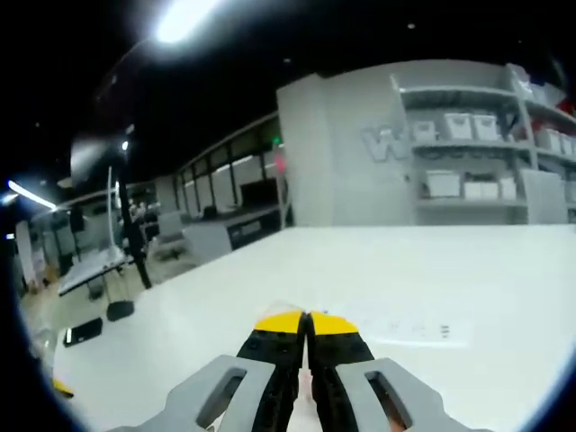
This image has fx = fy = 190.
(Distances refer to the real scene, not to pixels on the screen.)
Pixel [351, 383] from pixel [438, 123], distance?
Around 2.2 meters

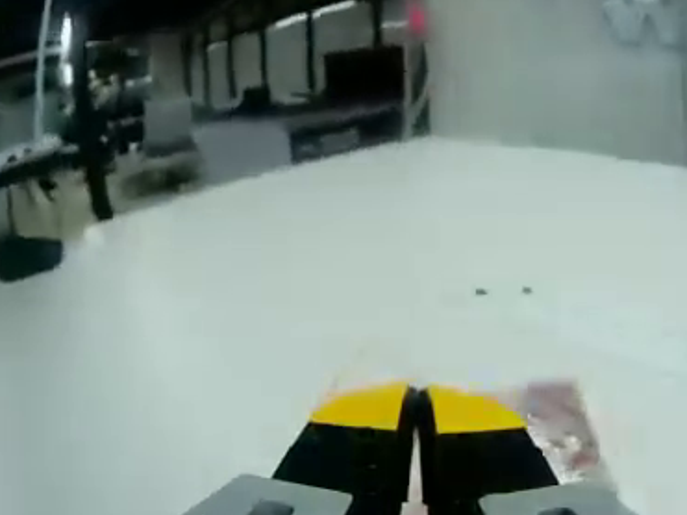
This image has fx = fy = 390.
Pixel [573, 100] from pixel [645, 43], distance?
Around 0.6 meters

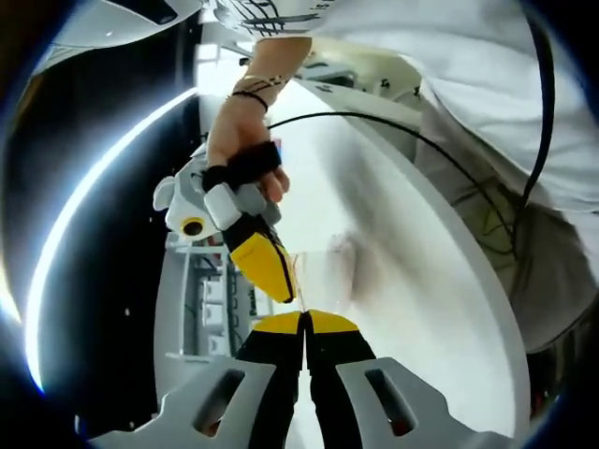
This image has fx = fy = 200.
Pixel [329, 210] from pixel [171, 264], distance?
Around 3.7 meters

